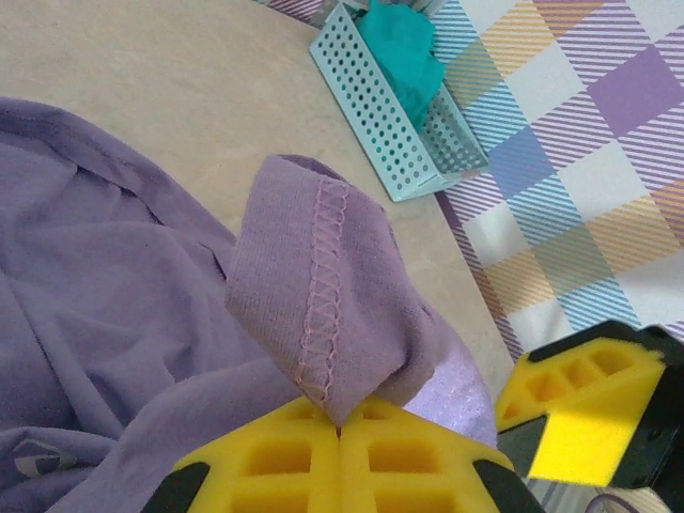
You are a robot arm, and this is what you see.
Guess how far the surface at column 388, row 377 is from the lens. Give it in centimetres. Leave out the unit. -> 8.6
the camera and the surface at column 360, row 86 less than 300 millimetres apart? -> No
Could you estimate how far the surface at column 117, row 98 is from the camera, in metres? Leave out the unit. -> 0.360
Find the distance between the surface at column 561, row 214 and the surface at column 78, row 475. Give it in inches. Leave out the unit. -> 26.6
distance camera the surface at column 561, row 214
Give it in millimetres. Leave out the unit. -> 647
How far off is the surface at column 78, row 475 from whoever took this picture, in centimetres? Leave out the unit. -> 18.9
